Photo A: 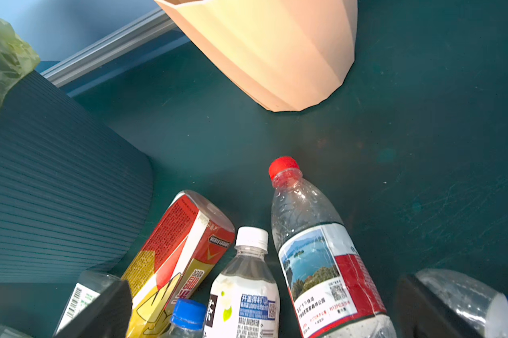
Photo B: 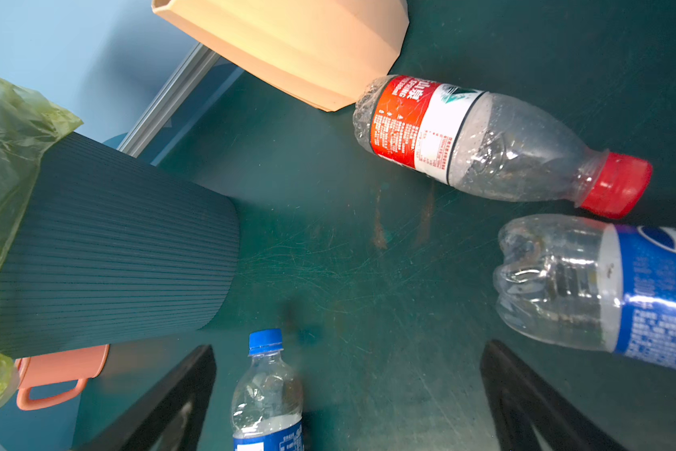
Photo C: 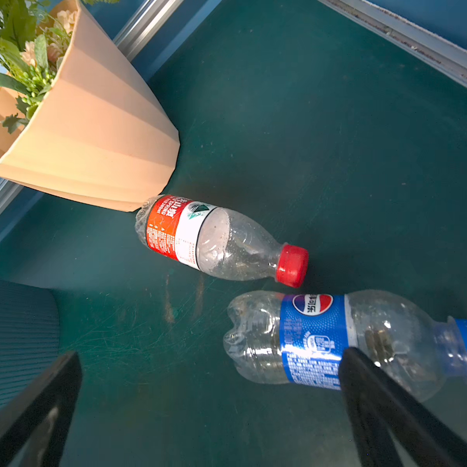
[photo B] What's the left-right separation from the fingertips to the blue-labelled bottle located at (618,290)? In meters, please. Maybe 0.115 m to the right.
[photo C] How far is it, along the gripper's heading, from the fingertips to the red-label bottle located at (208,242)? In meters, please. 0.137 m ahead.
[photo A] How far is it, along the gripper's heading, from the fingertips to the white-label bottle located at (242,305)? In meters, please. Looks like 0.072 m.
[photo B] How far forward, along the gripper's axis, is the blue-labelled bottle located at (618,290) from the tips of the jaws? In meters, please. It's 0.020 m.
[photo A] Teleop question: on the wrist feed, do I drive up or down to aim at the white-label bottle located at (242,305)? Nudge it down.
